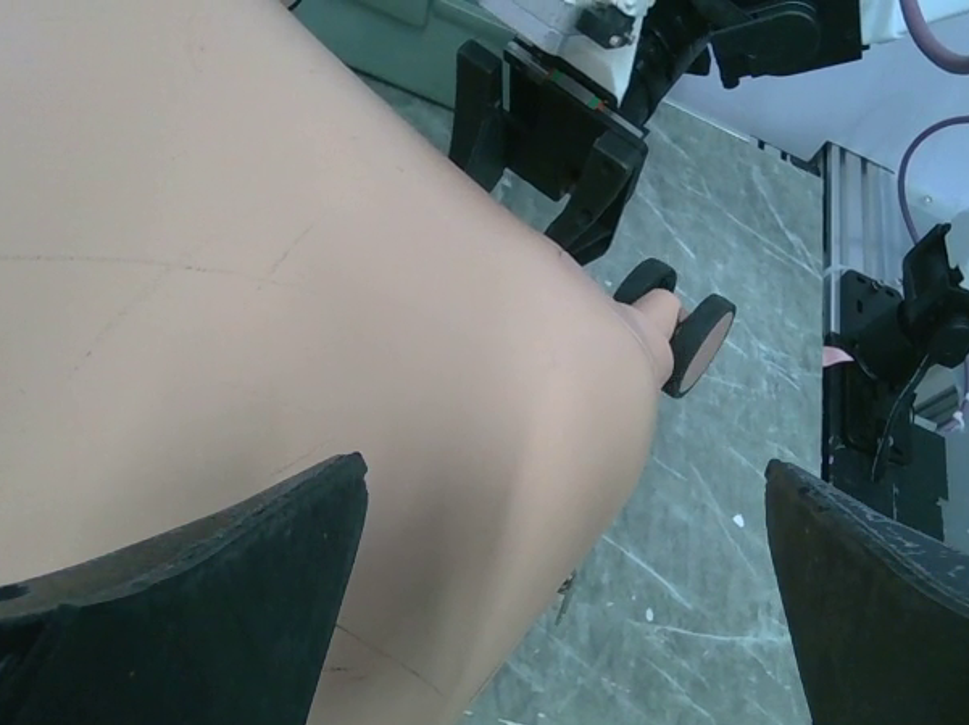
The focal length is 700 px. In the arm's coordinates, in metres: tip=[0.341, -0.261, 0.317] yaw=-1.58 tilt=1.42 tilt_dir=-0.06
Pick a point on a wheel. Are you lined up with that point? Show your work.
Wheel: pixel (655, 274)
Going straight down, the gripper lands at: (486, 569)
Offset right in the image ≈ 0.074 m
Offset up in the image ≈ 0.159 m
Image right, in the arm's axes = (cos(yaw), sin(yaw)) = (cos(-1.58), sin(-1.58)) = (-0.009, -1.000)
Image up, in the arm's axes = (-sin(yaw), cos(yaw)) = (1.000, -0.009)
Move = offset right × image right + offset up × image up = 0.074 × (-0.009, -1.000) + 0.159 × (1.000, -0.009) = (0.158, -0.075) m
Target = tip + move = (0.341, -0.261) + (0.158, -0.075) = (0.499, -0.336) m
Length of the move = √(0.158² + (-0.075)²) = 0.175 m
Lined up (within 0.02 m)? 0.175 ≥ 0.02, so no
